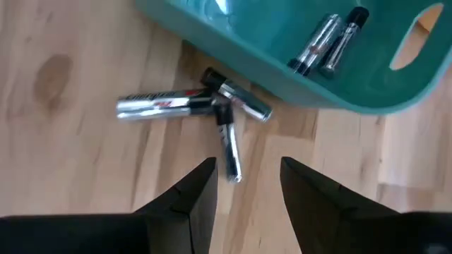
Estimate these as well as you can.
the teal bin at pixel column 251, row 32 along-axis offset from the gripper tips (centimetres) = 5.2
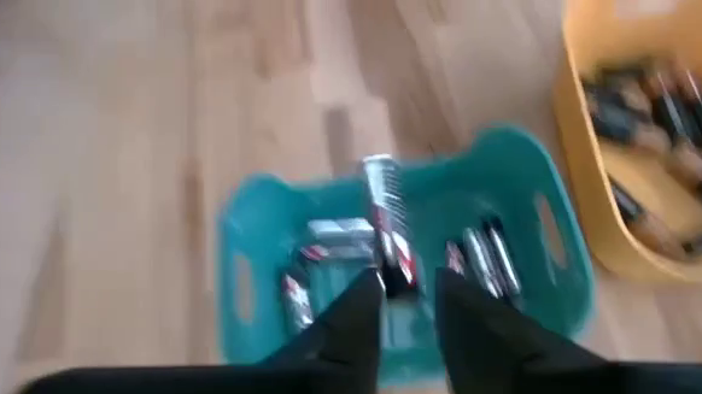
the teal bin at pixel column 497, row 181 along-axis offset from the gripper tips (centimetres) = 10.3
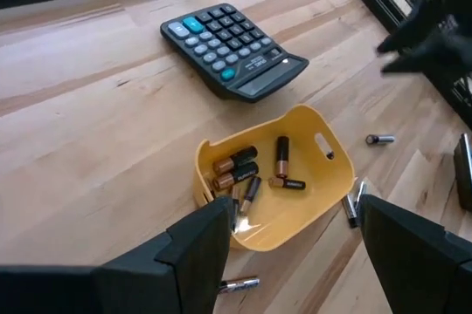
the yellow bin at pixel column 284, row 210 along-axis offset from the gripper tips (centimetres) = 17.4
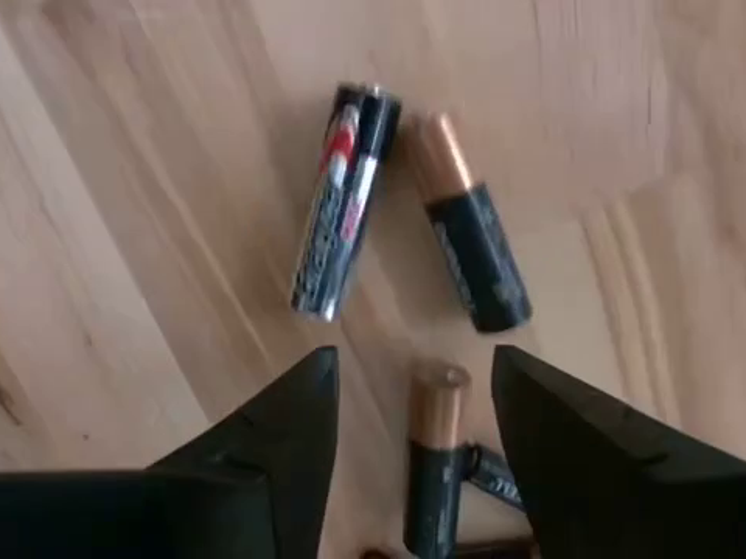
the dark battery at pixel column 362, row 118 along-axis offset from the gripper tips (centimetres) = 1.5
